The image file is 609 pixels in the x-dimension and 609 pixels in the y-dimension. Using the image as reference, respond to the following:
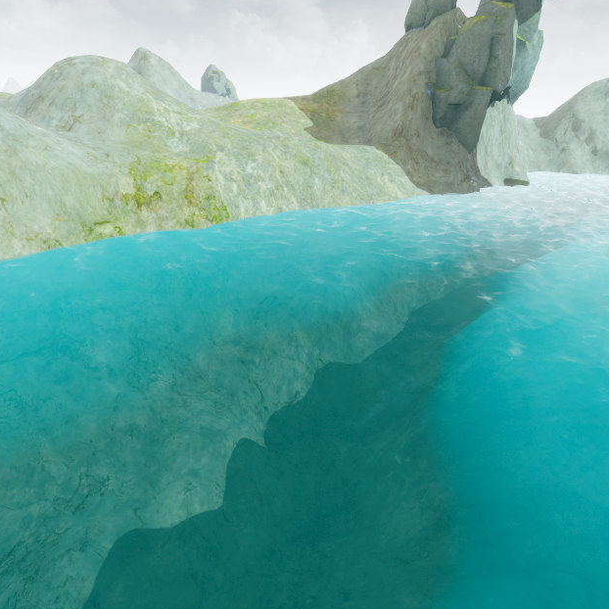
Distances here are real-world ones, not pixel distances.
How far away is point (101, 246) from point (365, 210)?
16.7 m

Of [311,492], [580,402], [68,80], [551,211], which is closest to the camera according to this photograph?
[580,402]

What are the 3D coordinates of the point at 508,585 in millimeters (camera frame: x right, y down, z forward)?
(4318, 5962, 6577)

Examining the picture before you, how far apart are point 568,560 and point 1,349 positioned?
17.0m

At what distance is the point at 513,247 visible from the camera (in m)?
30.4

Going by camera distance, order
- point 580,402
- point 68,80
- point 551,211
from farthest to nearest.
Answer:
point 551,211, point 68,80, point 580,402

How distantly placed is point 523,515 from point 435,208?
2473 centimetres

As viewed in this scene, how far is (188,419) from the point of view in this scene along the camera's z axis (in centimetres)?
1194

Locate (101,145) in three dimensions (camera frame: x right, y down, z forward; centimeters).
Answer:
(-1111, -868, 1717)

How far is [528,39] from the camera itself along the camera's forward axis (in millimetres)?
29817

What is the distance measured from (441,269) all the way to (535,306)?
1072cm

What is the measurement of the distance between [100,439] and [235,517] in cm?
552

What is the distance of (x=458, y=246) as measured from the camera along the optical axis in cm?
2656

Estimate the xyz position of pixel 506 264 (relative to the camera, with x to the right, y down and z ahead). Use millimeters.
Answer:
(18163, -3534, 28324)

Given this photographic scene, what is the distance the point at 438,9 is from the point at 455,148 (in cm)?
1483

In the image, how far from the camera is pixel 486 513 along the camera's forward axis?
8.14 meters

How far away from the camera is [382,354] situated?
17882 mm

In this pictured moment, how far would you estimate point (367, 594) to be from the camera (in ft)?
29.7

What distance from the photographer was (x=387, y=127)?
3058 centimetres

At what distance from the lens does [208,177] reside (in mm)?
18096

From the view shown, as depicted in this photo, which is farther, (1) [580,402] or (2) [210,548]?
(2) [210,548]

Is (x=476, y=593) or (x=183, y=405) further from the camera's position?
(x=183, y=405)

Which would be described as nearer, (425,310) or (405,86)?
(425,310)
